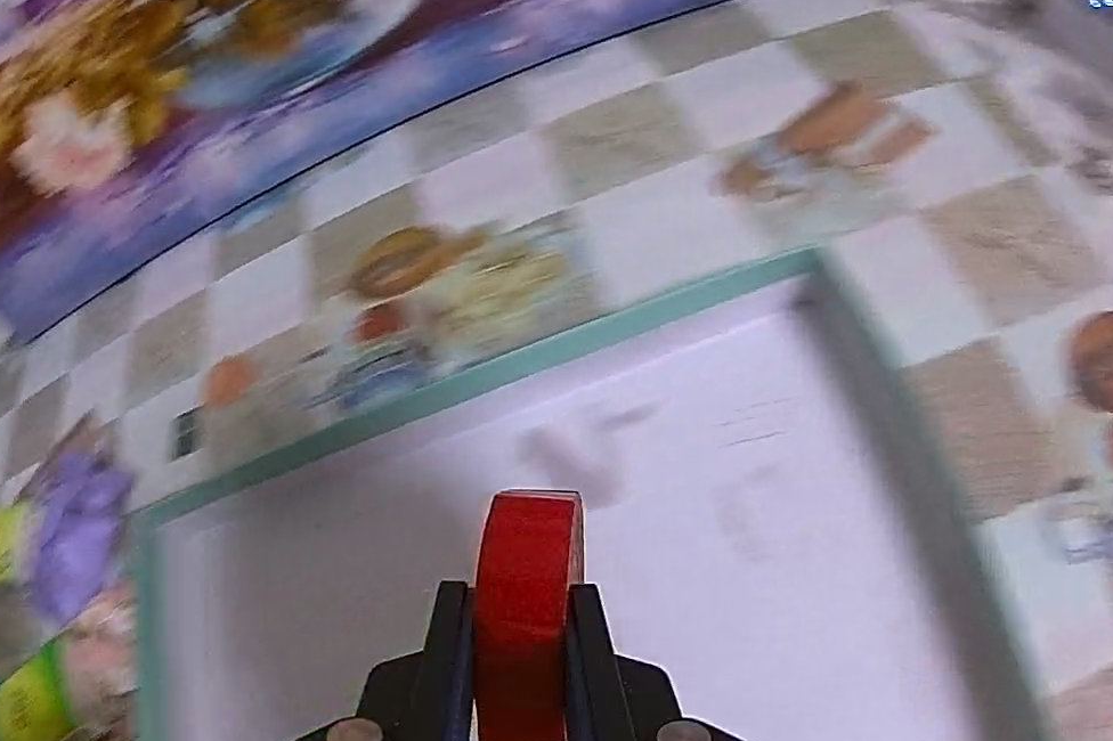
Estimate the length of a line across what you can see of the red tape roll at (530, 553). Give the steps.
Real size ~ 1.5 cm
Edge pixels: (473, 620), (565, 623)
Size in pixels = sqrt((565 - 473)**2 + (623 - 620)**2) = 92 px
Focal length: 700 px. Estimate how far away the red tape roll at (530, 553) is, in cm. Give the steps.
Depth = focal length * real size / size in pixels = 700 * 1.5 / 92 = 11.4 cm
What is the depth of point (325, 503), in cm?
27.4
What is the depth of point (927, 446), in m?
0.180
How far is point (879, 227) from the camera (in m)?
0.242
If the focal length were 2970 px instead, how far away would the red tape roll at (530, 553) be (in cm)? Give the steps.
Depth = focal length * real size / size in pixels = 2970 * 1.5 / 92 = 48.4 cm
